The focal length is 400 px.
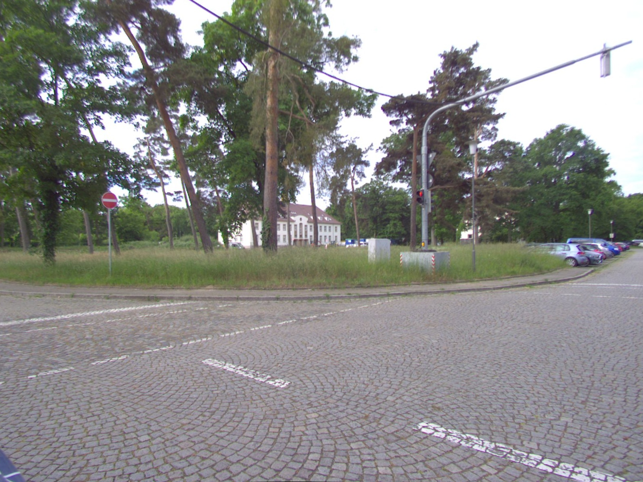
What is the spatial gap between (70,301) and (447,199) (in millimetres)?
26753

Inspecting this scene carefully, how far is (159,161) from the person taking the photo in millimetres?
55136

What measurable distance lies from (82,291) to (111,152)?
20.3ft

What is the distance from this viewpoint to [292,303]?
11.3 m

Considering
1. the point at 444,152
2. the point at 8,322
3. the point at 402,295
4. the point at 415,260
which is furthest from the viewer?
the point at 444,152

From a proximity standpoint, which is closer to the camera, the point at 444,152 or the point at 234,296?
the point at 234,296

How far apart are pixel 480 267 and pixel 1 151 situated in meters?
19.8

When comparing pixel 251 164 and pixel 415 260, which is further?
pixel 251 164

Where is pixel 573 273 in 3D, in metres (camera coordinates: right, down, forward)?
(11.83, 1.50, 19.67)

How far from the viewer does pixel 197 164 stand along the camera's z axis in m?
24.2

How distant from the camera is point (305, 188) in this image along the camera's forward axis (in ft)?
62.5

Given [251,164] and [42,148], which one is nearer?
[42,148]

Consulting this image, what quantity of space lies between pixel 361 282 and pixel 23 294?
11.2m

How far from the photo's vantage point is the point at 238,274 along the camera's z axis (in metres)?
13.6

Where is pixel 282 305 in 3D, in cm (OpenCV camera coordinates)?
(-108, 171, 1099)

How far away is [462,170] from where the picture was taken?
27914 millimetres

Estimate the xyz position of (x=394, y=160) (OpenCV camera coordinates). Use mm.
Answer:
(5663, -6044, 31533)

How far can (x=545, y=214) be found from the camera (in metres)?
80.9

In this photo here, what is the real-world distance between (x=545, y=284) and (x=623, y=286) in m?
2.31

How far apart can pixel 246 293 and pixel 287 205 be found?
17150 millimetres

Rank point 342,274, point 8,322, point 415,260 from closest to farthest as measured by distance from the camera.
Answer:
point 8,322
point 342,274
point 415,260

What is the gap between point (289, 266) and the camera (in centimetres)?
1414

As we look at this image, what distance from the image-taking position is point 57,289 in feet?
45.1
